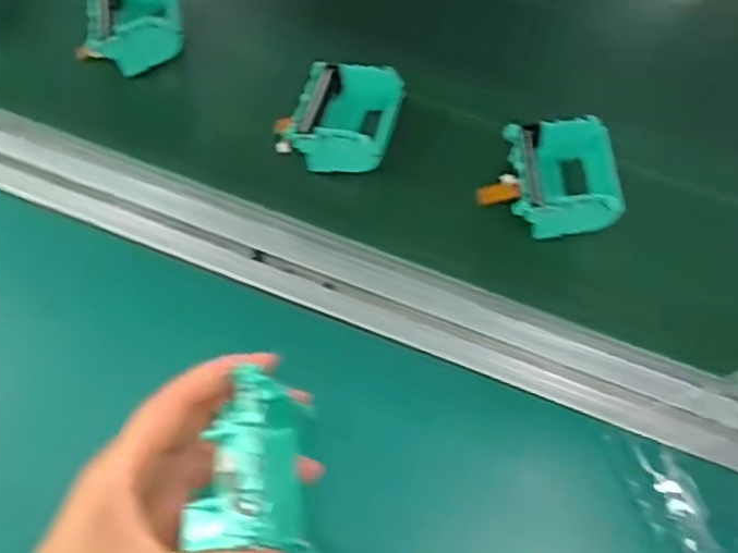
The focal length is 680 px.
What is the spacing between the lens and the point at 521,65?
2.535ft

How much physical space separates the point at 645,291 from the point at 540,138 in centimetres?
33.0

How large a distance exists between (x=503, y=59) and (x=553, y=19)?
6.7 centimetres

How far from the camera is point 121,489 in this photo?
26.5 cm

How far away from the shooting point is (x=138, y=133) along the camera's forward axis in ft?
1.511

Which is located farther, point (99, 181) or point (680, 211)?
point (680, 211)

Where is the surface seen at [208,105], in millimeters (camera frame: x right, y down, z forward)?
(-124, -133, 523)

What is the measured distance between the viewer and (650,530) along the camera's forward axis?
370 mm

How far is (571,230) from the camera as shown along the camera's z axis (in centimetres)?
42.9

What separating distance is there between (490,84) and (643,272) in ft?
0.872

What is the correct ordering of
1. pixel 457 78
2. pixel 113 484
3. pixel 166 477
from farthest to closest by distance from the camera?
pixel 457 78, pixel 166 477, pixel 113 484

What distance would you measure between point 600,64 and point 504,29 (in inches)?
4.39

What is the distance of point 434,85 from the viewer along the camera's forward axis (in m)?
0.776

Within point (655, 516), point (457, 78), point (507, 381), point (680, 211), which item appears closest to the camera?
point (655, 516)

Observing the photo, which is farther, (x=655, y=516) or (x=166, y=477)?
(x=655, y=516)

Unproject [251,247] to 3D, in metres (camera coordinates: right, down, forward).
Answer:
(-0.078, -0.019, 0.449)

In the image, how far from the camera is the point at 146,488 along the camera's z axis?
28.7cm

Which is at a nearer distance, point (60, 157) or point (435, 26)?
point (60, 157)

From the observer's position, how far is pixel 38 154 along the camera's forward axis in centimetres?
46.6

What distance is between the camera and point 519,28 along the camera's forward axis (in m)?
0.770

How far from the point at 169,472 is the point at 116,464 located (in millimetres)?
33

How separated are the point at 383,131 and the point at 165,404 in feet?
0.800

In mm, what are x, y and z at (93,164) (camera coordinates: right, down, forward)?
(-190, -77, 460)
